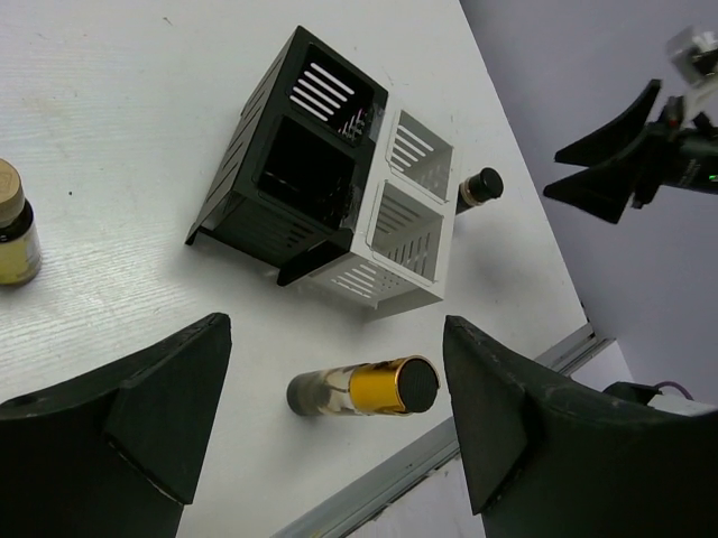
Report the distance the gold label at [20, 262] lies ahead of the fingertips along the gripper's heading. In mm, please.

around 112 mm

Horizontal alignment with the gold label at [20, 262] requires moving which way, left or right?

left

